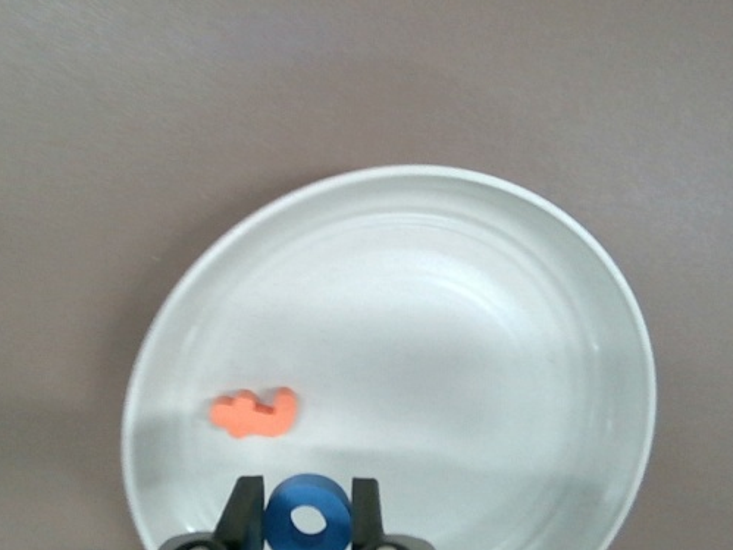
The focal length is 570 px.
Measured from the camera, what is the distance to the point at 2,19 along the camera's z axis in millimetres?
182

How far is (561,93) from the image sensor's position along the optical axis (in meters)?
0.22

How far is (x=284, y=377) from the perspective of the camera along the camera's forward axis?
210mm

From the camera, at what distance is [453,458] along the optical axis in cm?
23.0

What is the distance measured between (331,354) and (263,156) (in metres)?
0.08

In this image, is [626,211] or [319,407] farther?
[626,211]

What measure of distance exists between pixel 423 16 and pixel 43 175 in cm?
14.4

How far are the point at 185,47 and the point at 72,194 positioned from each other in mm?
63

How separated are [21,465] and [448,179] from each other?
0.613 ft

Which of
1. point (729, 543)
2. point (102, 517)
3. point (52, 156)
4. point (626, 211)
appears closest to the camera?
point (52, 156)

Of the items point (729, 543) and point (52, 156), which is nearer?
point (52, 156)

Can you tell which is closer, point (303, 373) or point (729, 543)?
point (303, 373)

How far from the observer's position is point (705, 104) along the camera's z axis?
0.771ft

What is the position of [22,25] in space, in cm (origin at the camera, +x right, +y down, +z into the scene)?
(-11.1, -8.1, 18.3)

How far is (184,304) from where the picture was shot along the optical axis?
0.18m

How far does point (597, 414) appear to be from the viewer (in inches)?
9.06

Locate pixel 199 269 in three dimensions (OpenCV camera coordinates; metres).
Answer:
(-0.053, -0.002, 0.179)

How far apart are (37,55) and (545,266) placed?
7.50 inches

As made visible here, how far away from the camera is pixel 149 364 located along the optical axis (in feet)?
0.60

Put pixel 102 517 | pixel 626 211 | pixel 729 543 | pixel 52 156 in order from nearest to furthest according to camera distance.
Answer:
1. pixel 52 156
2. pixel 102 517
3. pixel 626 211
4. pixel 729 543

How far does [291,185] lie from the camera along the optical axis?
0.21m

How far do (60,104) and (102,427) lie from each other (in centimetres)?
11.5

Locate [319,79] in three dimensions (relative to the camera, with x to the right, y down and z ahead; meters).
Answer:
(-0.017, -0.069, 0.204)
